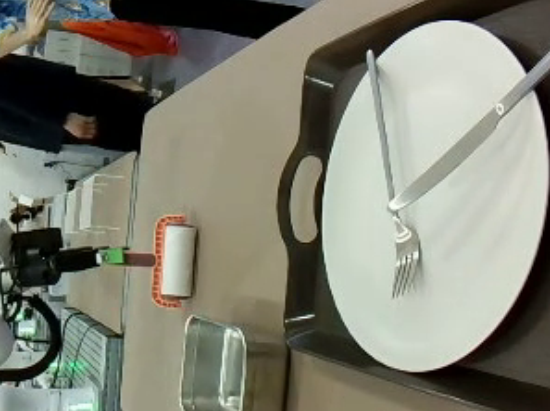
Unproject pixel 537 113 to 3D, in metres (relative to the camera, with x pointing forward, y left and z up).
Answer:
(0.392, -0.162, 0.058)

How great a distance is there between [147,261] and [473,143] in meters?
0.716

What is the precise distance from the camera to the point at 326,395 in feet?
2.010

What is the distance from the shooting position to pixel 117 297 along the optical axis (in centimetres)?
222.1

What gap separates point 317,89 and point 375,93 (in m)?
0.115

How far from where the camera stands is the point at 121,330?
218.2 cm

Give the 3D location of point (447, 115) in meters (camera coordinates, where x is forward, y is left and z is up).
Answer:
(0.485, -0.128, 0.067)

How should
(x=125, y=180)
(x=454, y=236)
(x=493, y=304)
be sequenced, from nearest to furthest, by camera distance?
(x=493, y=304)
(x=454, y=236)
(x=125, y=180)

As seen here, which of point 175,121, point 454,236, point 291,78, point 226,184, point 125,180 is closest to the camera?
point 454,236

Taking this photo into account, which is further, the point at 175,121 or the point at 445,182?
the point at 175,121

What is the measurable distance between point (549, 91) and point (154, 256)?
2.399 feet

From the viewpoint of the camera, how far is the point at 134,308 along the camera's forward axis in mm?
1233

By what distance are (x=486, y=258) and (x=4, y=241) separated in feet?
2.579

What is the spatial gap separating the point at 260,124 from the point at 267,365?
0.305 m

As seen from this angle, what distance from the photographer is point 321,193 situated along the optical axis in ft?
2.187

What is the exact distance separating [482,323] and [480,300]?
0.015 metres

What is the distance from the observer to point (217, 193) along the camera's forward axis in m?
0.925

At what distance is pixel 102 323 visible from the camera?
93.72 inches

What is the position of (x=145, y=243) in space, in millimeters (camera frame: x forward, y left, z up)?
(1216, 237, -69)

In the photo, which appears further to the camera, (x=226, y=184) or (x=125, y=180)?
(x=125, y=180)

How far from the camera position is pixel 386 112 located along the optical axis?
552 millimetres

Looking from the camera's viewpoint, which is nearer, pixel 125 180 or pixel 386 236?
pixel 386 236

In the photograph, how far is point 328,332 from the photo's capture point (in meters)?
0.619
